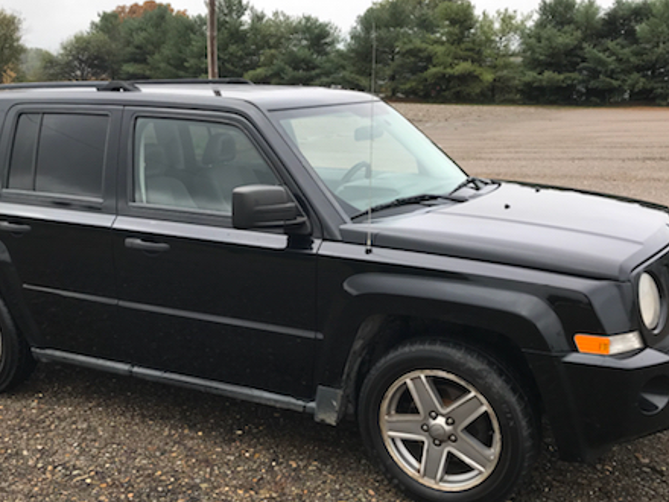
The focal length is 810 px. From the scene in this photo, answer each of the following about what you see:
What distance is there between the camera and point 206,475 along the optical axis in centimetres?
394

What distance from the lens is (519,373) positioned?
11.4ft

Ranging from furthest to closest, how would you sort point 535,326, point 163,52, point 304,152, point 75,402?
point 163,52
point 75,402
point 304,152
point 535,326

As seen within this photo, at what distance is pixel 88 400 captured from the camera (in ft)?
16.1

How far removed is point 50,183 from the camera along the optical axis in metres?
4.49

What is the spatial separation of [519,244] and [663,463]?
1519mm

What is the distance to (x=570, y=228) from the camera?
3.64 m

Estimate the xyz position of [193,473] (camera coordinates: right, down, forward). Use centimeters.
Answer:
(-70, 111, 395)

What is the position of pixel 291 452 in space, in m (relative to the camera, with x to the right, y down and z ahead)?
(-0.23, 1.06, 4.19)

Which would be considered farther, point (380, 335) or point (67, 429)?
point (67, 429)

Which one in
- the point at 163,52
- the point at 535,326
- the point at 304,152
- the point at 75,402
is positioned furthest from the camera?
the point at 163,52

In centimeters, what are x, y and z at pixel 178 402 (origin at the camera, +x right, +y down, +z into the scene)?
(-95, 92, 486)

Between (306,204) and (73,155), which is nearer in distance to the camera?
(306,204)

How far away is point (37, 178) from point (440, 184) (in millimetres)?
2271

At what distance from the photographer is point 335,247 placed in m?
3.66

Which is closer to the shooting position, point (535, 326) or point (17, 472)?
point (535, 326)

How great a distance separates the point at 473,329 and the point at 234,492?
53.7 inches

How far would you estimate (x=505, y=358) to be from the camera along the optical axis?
3.48 meters

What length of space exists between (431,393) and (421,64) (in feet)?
201

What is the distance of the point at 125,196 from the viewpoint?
4.23 metres

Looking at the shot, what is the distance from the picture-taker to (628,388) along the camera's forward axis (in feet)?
10.5

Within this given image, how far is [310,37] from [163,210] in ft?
180

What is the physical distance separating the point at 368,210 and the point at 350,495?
133 cm
